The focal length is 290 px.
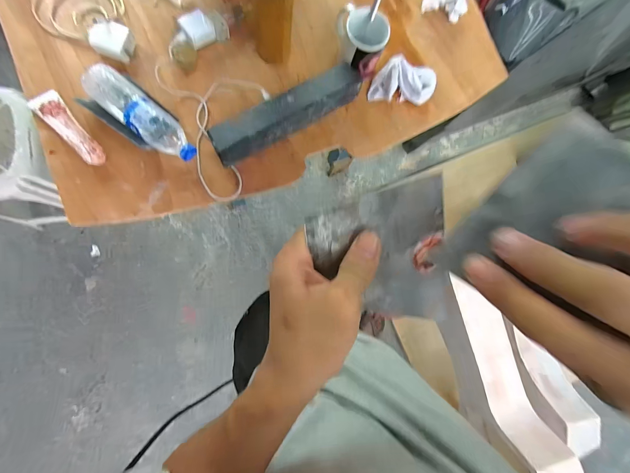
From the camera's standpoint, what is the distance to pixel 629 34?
41.52 inches

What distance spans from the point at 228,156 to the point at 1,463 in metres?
1.59

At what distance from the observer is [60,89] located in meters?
0.52

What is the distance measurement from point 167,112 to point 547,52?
4.072 feet

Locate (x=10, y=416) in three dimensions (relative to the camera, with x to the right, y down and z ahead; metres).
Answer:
(-1.164, 0.688, 1.103)

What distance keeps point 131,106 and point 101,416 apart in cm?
128.3

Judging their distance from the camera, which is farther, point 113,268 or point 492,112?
point 492,112

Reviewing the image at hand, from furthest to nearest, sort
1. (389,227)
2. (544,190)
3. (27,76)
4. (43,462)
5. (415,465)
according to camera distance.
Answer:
(43,462) > (27,76) > (415,465) > (389,227) > (544,190)

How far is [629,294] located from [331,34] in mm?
677

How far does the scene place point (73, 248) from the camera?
45.21 inches

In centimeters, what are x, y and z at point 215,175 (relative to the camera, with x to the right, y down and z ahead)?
(-18.9, -11.6, 55.1)

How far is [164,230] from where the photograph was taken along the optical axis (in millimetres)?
1215

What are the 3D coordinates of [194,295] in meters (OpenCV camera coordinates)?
(-0.514, 0.251, 1.233)

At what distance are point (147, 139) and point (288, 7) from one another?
1.067 ft

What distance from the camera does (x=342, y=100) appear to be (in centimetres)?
57.0

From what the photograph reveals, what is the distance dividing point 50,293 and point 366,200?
144.8 cm

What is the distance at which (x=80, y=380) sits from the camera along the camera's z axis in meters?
1.13

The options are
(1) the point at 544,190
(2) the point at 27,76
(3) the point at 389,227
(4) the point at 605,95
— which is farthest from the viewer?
(4) the point at 605,95

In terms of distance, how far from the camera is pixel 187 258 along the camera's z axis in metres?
1.23

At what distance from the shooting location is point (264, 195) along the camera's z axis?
128.0cm

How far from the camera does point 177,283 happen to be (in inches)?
48.27

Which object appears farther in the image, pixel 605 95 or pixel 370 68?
pixel 605 95

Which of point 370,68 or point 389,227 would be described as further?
point 370,68
